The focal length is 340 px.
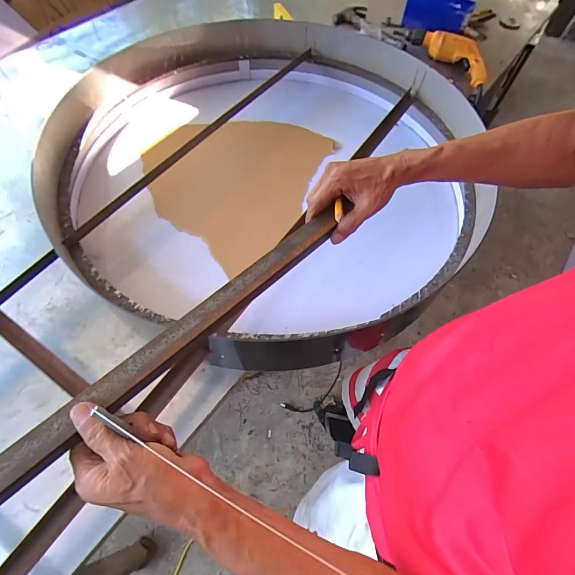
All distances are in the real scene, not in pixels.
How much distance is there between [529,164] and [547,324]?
26.2 cm

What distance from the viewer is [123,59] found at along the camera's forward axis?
33.94 inches

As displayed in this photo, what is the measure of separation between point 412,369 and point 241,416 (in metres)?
1.022

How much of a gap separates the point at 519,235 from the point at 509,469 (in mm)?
1916

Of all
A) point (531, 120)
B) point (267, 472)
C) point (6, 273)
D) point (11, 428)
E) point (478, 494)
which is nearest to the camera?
point (478, 494)

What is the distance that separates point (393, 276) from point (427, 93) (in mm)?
532

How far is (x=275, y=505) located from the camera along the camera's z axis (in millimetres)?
1149

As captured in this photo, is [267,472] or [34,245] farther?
[267,472]

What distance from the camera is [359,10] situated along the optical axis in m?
1.226

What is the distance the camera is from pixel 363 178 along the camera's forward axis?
1.330 feet

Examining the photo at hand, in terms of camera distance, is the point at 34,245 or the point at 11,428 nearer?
the point at 11,428

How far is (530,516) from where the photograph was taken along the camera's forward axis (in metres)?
0.200

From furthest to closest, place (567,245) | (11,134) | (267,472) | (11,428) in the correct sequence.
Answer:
(567,245)
(267,472)
(11,134)
(11,428)

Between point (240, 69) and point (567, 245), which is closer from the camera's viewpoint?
point (240, 69)

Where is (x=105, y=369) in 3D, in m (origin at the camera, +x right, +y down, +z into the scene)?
(-0.321, 0.145, 0.603)

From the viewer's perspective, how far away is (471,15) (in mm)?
1246

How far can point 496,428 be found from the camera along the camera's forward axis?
241 mm

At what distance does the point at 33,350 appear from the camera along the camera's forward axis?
52.8 cm

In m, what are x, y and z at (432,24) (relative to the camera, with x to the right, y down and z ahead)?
(0.491, -0.894, 1.161)

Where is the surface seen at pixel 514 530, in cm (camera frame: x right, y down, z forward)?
(14.1, 15.1, 21.3)

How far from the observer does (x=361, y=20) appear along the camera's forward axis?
1262mm

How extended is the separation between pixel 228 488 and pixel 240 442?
1.018 metres

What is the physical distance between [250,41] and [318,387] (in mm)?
1172
